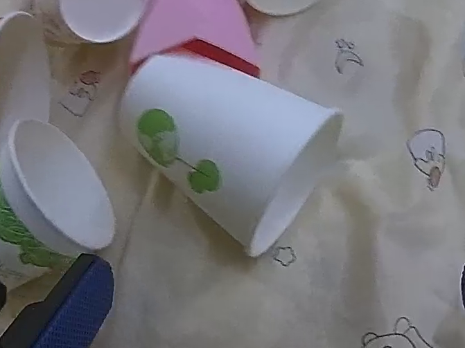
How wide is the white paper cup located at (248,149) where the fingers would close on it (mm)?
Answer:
55 mm
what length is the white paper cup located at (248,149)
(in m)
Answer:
0.097 m
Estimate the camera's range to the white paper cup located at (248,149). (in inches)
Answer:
6.0 in
